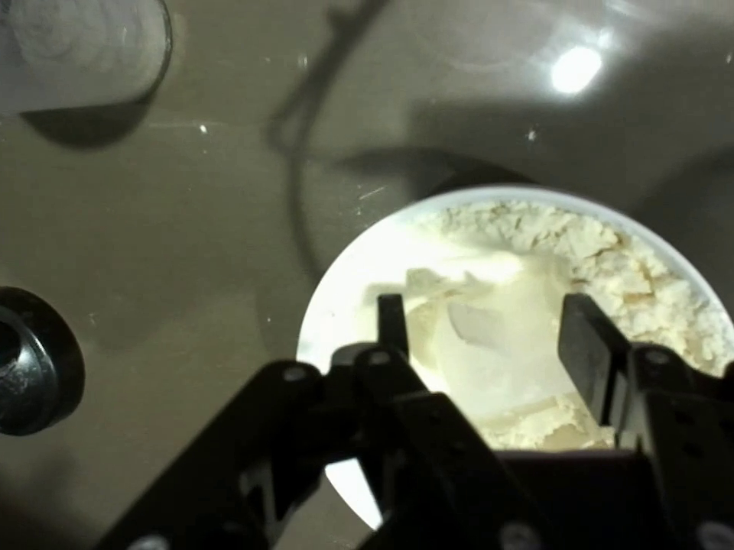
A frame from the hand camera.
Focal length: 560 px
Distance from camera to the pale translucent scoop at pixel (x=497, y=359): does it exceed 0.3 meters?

No.

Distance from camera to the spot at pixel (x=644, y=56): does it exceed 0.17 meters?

Yes.

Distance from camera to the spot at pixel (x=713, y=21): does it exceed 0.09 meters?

Yes.

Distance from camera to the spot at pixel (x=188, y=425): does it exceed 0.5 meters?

No.

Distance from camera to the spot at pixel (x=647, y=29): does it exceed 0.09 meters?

Yes.

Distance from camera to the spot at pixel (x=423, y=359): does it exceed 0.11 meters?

Yes.

